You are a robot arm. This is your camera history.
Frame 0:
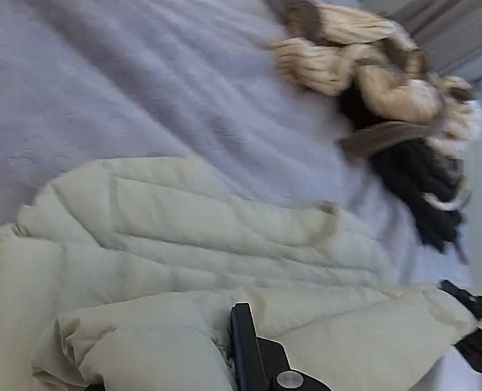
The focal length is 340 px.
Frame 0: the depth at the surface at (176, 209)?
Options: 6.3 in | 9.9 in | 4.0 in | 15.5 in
9.9 in
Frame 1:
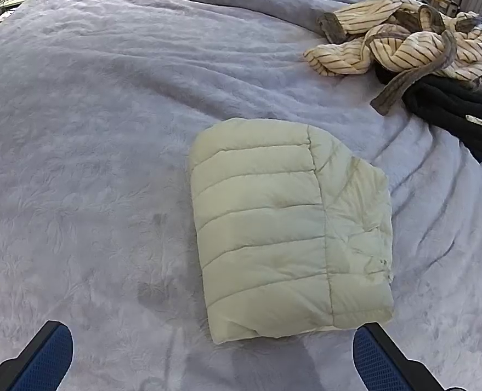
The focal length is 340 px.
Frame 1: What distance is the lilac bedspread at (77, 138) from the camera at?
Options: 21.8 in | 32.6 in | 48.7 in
21.8 in
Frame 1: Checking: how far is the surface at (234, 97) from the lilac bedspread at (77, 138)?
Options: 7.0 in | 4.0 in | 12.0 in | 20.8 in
12.0 in
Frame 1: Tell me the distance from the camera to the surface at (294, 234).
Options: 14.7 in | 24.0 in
14.7 in
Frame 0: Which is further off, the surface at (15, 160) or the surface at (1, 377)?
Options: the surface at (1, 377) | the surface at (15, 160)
the surface at (15, 160)
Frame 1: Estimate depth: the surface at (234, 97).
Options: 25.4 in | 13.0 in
25.4 in
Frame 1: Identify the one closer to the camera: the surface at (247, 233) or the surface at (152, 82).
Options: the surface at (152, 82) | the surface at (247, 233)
the surface at (247, 233)
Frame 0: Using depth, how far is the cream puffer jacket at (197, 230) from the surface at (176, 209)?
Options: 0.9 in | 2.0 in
0.9 in
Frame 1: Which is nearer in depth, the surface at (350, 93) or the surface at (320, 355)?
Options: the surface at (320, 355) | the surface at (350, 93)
the surface at (320, 355)
